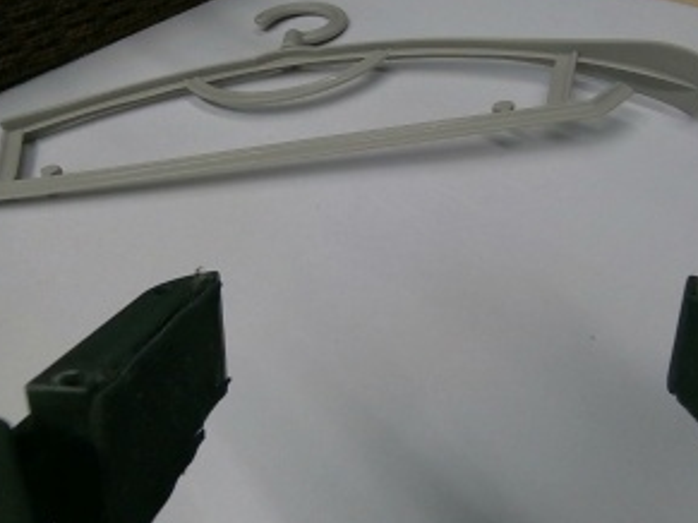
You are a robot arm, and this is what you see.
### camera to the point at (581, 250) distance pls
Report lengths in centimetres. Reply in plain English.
Estimated at 19.7 cm.

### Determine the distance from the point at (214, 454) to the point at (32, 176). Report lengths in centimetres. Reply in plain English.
They're about 20.7 cm apart.

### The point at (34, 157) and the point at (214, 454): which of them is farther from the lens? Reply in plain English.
The point at (34, 157).

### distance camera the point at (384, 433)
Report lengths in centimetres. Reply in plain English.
That's 16.5 cm.

